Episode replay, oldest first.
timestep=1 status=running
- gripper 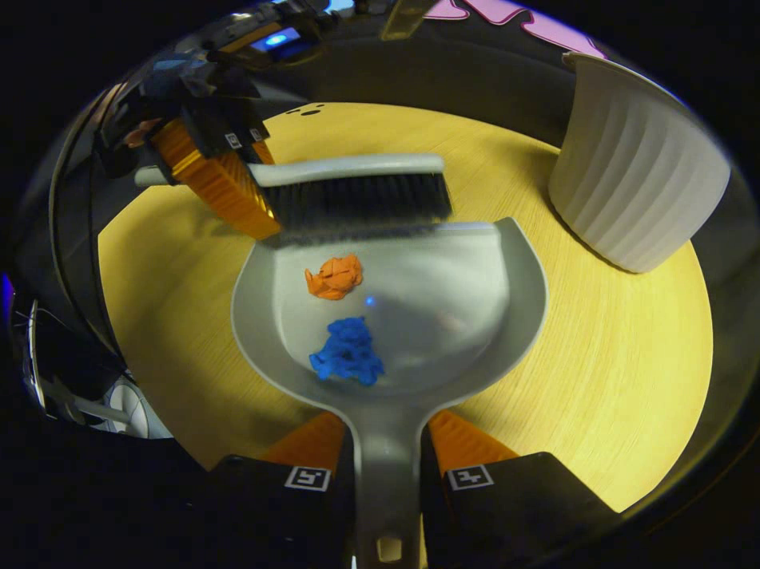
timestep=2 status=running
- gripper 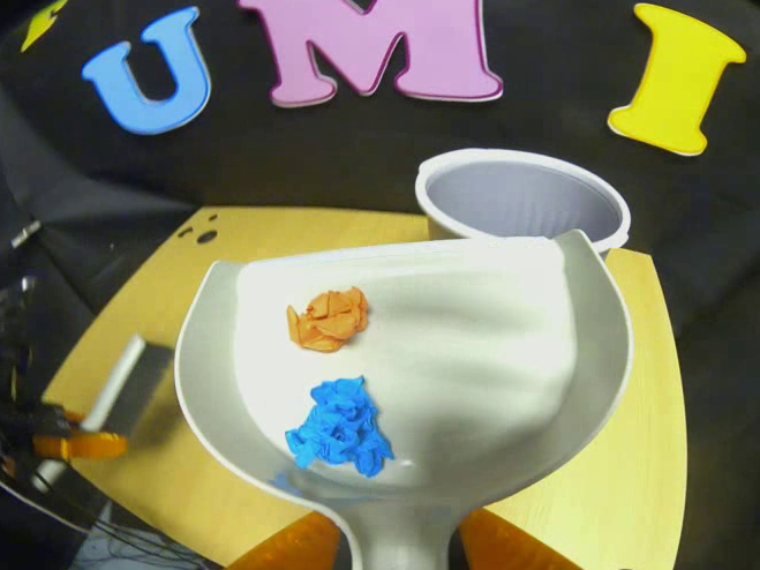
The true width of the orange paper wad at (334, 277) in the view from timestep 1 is 40 millimeters.
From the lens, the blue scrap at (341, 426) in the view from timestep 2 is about 148 millimeters away.
